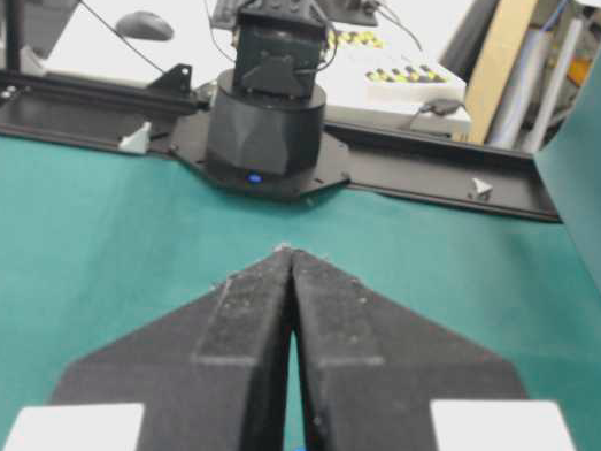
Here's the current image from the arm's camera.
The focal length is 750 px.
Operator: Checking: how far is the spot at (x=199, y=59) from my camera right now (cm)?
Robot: It's 110.0 centimetres away.
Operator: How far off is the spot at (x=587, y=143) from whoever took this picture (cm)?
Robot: That's 77.1 centimetres.
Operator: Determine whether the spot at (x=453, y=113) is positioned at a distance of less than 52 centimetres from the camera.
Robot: no
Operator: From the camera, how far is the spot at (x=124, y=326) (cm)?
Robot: 55.8 centimetres.
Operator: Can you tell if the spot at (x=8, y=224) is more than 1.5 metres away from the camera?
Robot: no
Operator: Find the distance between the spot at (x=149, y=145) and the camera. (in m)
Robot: Somewhere near 0.823 metres.
